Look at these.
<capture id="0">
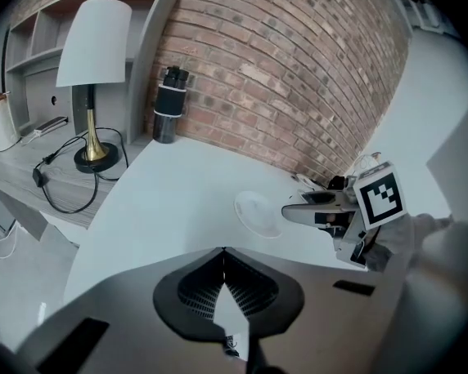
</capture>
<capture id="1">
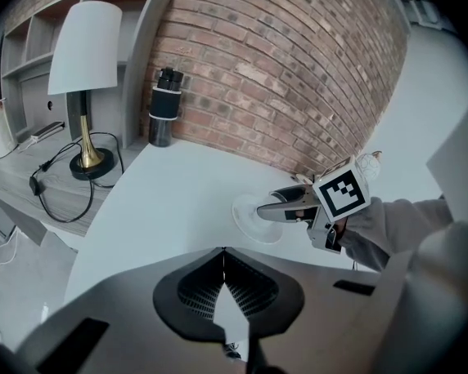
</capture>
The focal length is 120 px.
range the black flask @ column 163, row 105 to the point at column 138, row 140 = 20.3 centimeters.
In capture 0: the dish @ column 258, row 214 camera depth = 31.0 centimeters.
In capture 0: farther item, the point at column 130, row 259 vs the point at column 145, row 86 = The point at column 145, row 86.
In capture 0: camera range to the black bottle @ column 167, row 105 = 30.1 centimeters.
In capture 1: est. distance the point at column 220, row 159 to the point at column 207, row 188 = 19.6 centimeters.
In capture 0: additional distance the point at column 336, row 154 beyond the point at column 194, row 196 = 42.6 centimeters.
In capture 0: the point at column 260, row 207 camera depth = 33.9 centimeters.
